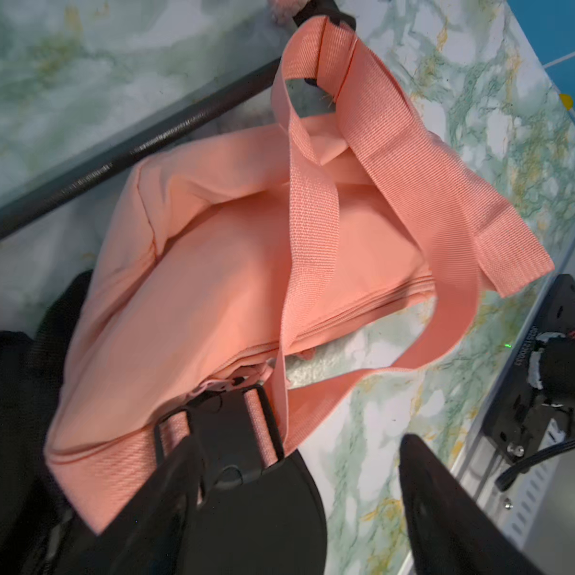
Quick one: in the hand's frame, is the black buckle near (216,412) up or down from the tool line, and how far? 4.8cm down.
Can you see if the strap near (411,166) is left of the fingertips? No.
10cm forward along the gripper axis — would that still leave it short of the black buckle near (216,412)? No.
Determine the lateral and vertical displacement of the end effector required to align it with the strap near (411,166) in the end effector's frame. 7.1cm to the right, 5.3cm up.
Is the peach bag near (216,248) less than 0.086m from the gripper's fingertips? No.
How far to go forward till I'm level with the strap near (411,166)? Around 13.8cm.
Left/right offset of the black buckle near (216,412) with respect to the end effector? 4.0cm to the left.
